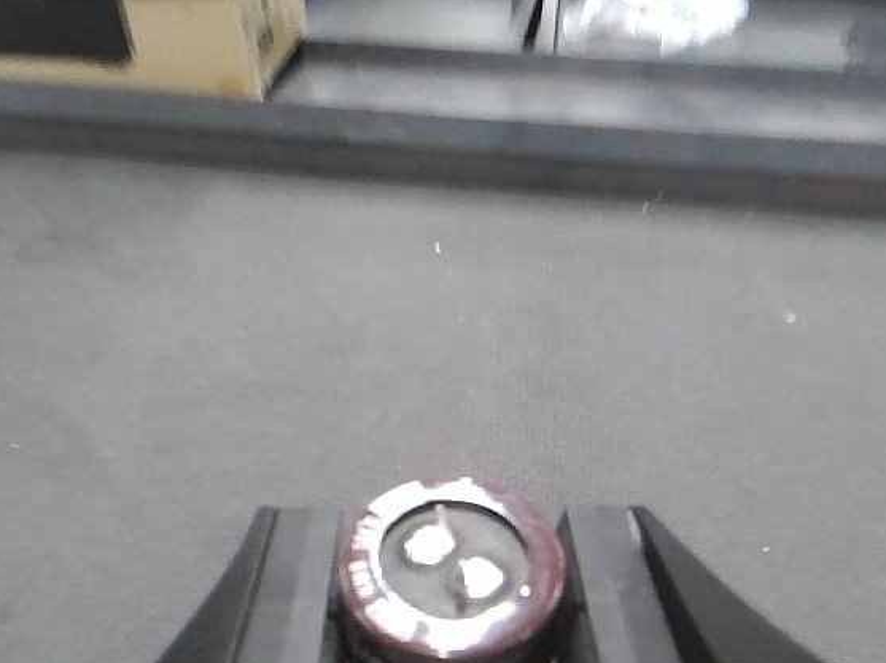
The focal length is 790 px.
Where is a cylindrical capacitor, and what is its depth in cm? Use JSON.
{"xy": [454, 563], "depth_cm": 10.2}
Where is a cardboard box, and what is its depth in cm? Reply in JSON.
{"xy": [188, 43], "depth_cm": 78.9}
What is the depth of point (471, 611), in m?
0.10
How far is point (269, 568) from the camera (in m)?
0.10
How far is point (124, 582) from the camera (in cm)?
45.2
